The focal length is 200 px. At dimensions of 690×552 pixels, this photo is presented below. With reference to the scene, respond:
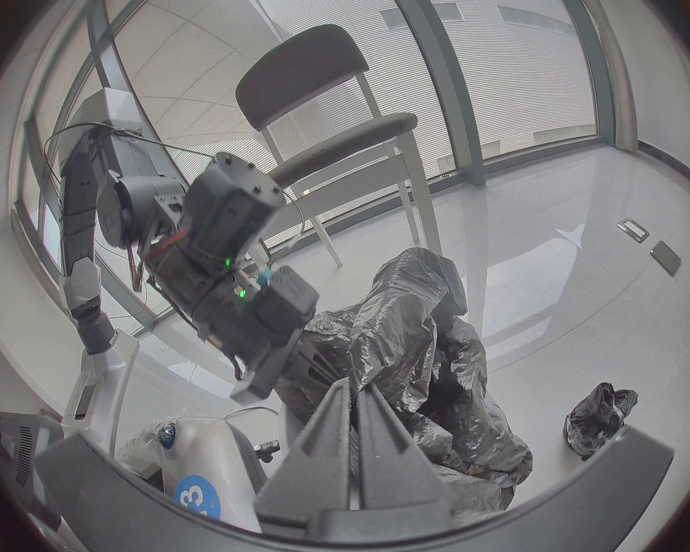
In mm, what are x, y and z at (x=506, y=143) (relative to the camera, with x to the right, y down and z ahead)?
(942, -780, 822)

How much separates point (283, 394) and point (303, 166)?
299 mm

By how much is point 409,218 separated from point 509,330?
0.505m

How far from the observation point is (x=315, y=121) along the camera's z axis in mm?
778

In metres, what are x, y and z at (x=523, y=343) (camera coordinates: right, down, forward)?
(0.386, 0.145, 0.323)

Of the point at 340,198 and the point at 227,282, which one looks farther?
the point at 340,198

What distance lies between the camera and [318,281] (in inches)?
32.81

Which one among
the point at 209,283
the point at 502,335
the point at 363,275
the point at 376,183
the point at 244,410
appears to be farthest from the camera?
the point at 363,275

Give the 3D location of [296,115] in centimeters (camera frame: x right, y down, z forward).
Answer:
(-23.3, -76.0, 77.6)

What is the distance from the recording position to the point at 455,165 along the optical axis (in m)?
0.932

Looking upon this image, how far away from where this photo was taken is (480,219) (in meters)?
0.673

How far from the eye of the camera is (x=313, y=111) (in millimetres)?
756

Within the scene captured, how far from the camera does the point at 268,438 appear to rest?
0.413 metres

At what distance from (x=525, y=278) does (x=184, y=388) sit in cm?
134.1

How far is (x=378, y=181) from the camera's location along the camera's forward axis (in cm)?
28.5

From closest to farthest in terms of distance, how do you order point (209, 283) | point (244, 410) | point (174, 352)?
point (209, 283) < point (244, 410) < point (174, 352)

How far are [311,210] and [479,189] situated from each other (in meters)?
0.941

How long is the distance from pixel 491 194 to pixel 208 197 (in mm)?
1065

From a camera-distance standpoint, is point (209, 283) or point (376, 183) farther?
point (376, 183)

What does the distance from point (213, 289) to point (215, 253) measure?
2.8 centimetres

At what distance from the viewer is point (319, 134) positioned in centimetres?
81.4

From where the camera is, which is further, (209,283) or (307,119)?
(307,119)

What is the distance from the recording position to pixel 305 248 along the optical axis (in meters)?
1.145
